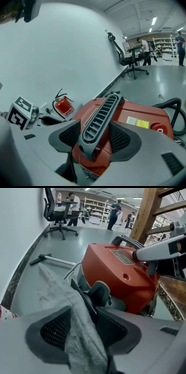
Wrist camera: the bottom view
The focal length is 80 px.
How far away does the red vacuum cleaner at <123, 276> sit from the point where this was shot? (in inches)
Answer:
4.9 in.
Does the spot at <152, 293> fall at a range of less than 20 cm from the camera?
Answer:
Yes.
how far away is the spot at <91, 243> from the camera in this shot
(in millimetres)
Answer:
178 mm.
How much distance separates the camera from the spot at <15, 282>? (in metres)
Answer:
0.417 m.
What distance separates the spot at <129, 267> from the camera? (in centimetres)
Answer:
14.4 cm.
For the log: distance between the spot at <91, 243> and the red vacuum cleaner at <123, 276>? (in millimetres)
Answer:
115 mm.
